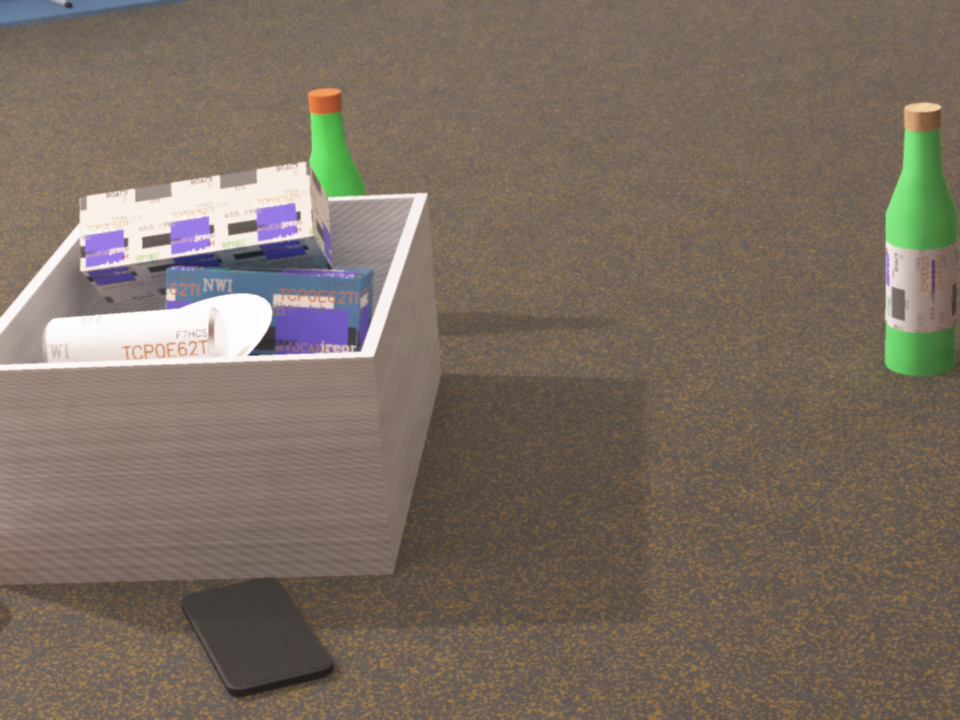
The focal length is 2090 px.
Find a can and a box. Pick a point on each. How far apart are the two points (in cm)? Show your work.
Can: pixel (137, 336), depth: about 158.7 cm
Box: pixel (204, 228), depth: about 173.3 cm
Difference across the image: about 9.6 cm
Depth difference = 173.3 - 158.7 = 14.6 cm
Distance = sqrt(difference across the image^2 + depth difference^2) = sqrt(9.6^2 + 14.6^2) = 17.5 cm
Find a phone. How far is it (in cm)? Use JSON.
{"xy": [256, 637], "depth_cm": 143.0}
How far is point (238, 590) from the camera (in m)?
1.499
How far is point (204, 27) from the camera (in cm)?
343.8
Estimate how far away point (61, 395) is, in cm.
149.2
